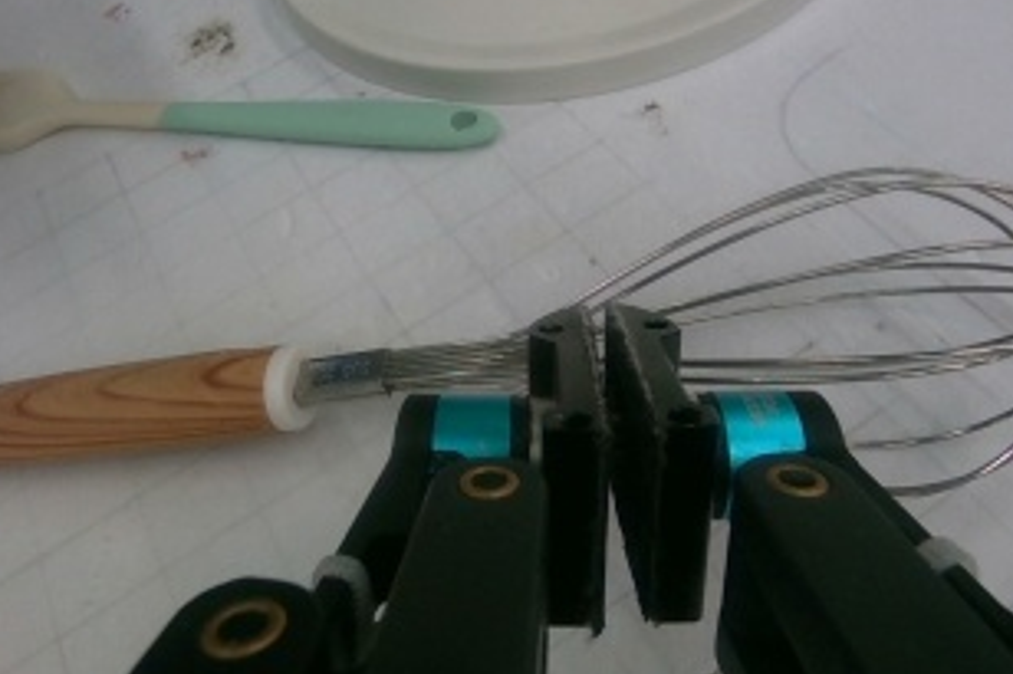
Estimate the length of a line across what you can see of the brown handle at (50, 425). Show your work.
Physical size ~ 1.7 cm
Edges: (45, 380), (55, 458)
Size in pixels = sqrt((55 - 45)**2 + (458 - 380)**2) = 79 px
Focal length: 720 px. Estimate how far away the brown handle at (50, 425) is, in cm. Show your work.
Depth = focal length * physical size / size in pixels = 720 * 1.7 / 79 = 15.5 cm
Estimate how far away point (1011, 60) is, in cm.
18.3
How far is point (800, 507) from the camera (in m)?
0.064
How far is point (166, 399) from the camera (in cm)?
14.8
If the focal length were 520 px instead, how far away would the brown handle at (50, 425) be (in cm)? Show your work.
Depth = focal length * physical size / size in pixels = 520 * 1.7 / 79 = 11.2 cm
